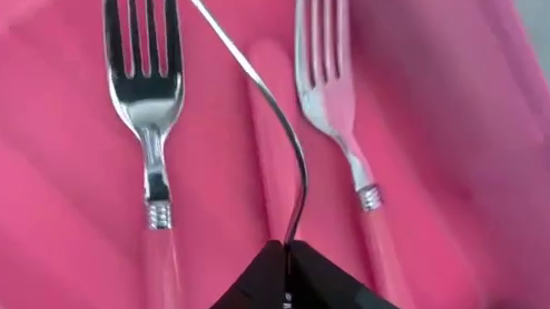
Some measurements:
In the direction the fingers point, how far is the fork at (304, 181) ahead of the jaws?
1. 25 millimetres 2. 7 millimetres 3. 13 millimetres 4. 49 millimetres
4.
